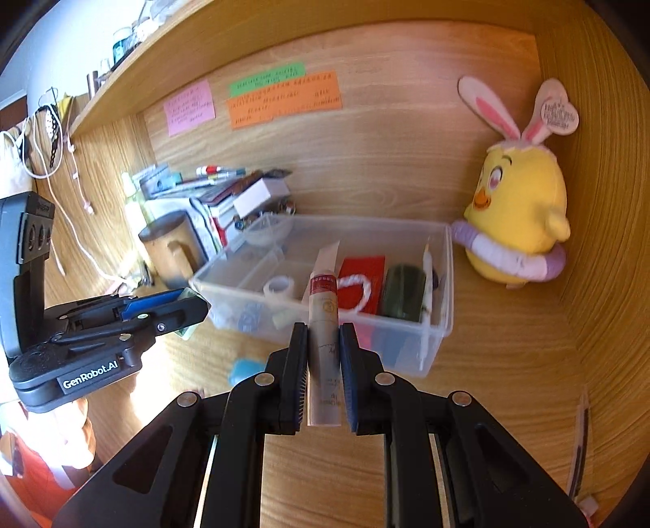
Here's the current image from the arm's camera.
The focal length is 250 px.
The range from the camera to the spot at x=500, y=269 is 20.5cm.
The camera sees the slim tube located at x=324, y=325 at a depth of 11.6cm.
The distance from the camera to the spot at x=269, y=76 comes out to 31.3cm.
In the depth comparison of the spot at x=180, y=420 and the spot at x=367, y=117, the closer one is the spot at x=180, y=420.
